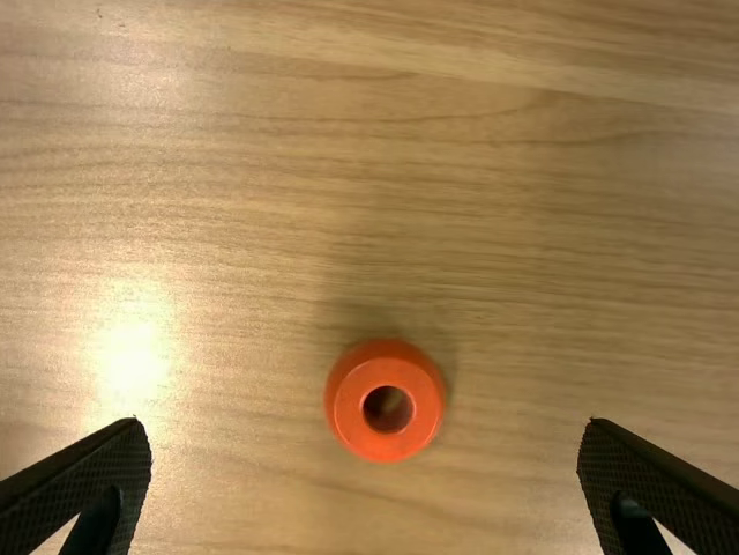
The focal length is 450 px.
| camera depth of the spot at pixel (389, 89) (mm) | 164 |
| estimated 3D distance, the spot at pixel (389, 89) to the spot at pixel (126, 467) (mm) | 143 |
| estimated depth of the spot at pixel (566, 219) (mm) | 171 |
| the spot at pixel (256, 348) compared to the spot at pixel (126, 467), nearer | spot at pixel (126, 467) |
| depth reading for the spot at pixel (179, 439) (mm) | 171 |
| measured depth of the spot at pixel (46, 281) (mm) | 164 |
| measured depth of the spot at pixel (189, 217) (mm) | 164 |
